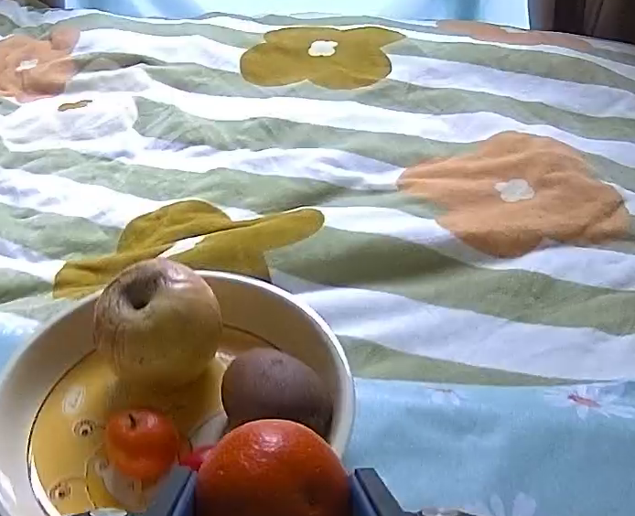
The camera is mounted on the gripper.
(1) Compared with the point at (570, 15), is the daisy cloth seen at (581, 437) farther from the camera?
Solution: No
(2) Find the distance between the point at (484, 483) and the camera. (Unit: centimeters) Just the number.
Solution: 32.9
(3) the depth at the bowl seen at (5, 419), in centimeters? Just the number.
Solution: 33.9
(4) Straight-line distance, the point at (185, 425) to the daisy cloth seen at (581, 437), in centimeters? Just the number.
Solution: 21.8
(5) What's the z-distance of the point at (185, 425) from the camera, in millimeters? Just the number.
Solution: 357
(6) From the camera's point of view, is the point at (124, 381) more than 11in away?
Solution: Yes
